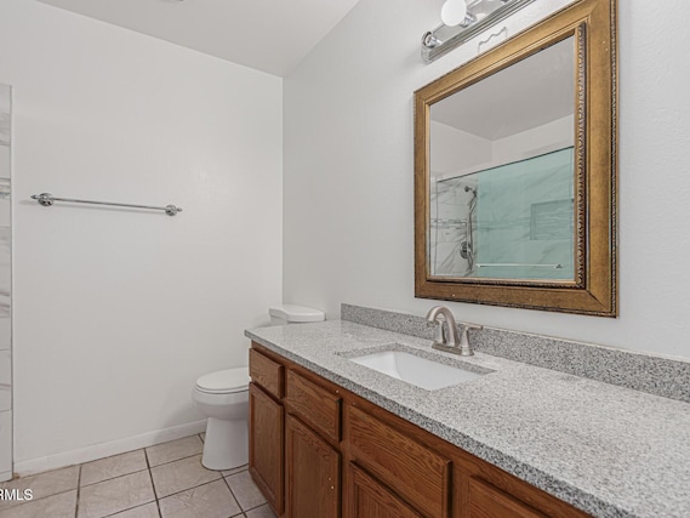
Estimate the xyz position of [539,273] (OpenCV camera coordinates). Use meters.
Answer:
(0.61, 0.05, 1.16)

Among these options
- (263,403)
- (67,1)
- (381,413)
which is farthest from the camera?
(67,1)

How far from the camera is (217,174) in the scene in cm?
245

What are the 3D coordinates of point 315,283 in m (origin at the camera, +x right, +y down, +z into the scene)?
(-0.19, 0.16, 2.31)

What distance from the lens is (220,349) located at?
2447 mm

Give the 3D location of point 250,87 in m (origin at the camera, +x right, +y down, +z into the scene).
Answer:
(-0.69, -1.24, 2.58)

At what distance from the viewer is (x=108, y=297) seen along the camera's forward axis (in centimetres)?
208

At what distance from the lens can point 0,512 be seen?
1.58 metres

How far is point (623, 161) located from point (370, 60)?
1.32 m

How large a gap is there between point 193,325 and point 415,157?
5.78ft

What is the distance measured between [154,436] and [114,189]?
5.00ft

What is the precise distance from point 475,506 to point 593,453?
0.24 meters

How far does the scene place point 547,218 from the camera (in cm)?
114

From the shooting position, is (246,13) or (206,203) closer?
(246,13)

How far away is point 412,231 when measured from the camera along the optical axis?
161cm

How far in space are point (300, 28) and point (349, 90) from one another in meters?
0.55

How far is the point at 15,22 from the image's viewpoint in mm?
1830

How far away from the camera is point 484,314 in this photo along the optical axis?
1.32 m

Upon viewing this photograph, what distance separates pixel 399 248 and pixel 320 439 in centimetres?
89

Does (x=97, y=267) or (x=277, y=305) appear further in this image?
(x=277, y=305)

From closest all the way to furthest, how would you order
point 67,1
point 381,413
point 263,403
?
point 381,413
point 263,403
point 67,1

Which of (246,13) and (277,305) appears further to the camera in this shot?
(277,305)

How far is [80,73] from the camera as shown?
2.00m
